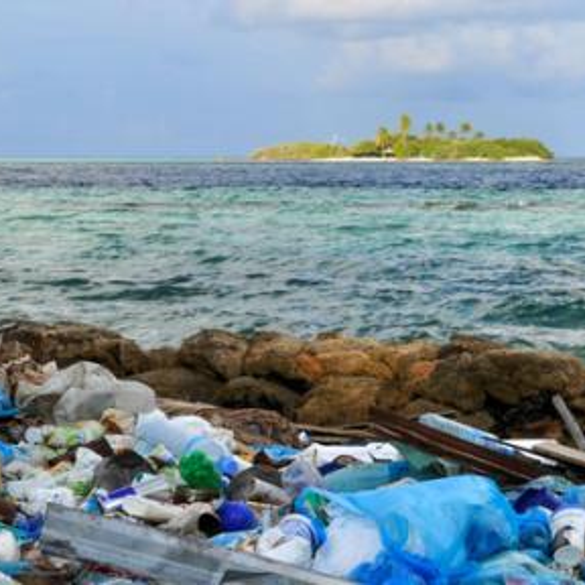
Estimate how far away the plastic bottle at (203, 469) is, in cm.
507.0
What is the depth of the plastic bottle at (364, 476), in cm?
525.8
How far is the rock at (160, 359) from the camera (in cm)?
1024.2
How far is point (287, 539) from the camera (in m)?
4.09
